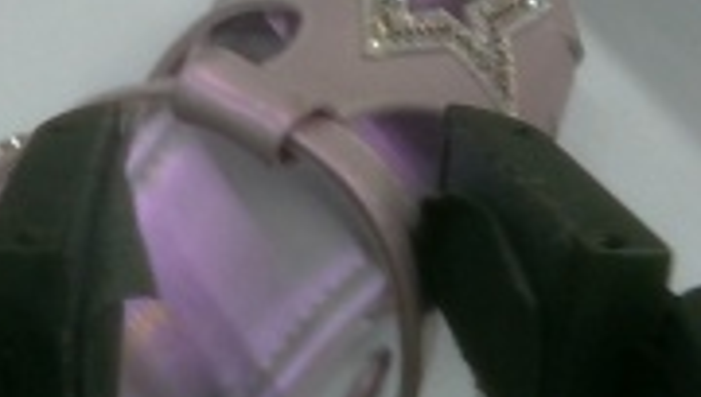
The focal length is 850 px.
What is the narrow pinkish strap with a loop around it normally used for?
It is normally used to fasten an item or hold it in place.
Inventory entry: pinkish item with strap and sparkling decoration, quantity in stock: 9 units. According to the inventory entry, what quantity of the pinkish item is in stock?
The inventory entry lists 9 units in stock.
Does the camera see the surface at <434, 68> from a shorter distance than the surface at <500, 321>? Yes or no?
no
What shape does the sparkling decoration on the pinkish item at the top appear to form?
Star
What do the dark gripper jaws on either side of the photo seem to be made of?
Dark plastic or rubber
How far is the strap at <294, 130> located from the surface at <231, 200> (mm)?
13
